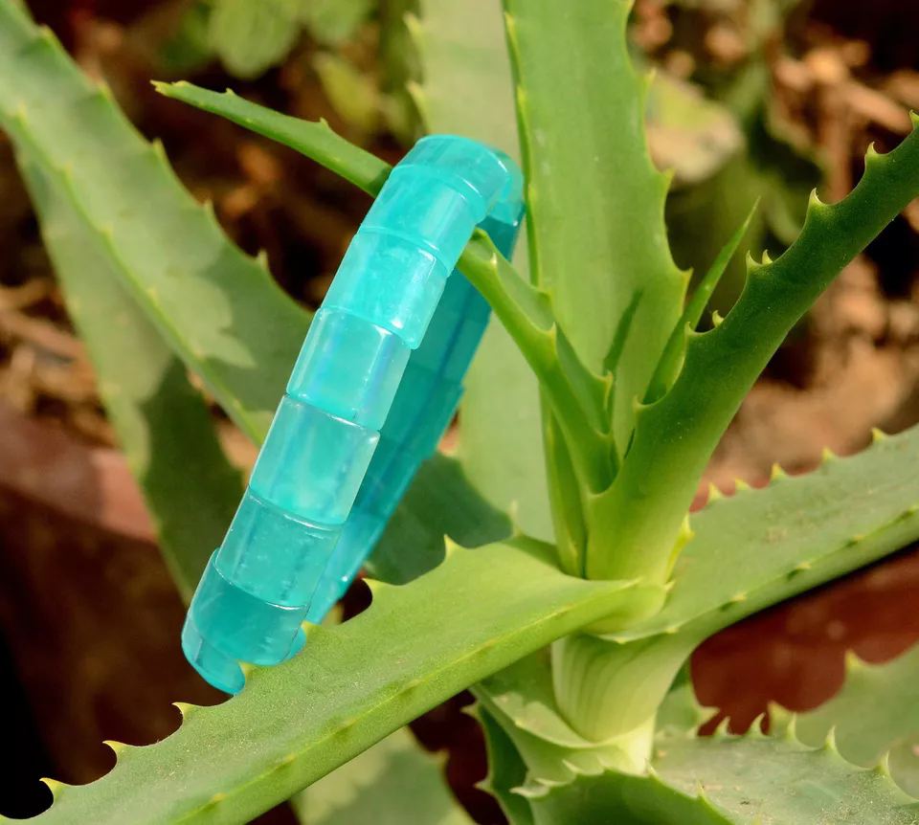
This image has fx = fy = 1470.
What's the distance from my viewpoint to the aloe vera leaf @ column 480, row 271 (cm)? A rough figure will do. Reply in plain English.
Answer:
I'd say 17 cm.
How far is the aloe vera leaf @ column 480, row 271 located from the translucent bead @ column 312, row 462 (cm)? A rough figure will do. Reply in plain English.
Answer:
It's about 3 cm.
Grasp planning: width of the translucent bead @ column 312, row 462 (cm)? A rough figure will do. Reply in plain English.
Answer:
Roughly 1 cm.
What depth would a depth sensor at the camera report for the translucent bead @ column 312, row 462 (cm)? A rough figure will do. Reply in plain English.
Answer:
The camera is 16 cm from the translucent bead @ column 312, row 462.
